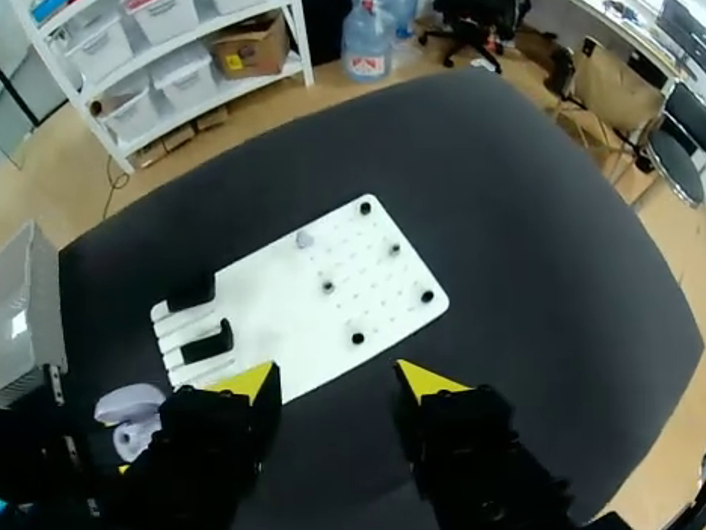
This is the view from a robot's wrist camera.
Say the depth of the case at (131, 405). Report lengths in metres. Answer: Close to 0.126 m.
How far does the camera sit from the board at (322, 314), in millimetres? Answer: That's 314 mm.
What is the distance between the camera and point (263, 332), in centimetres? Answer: About 30.7 cm.
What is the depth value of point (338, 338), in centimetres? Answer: Point (338, 338) sits about 30.3 cm away.
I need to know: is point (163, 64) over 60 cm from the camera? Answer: yes
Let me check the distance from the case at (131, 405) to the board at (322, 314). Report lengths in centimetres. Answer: Around 20.7 cm, point to point.
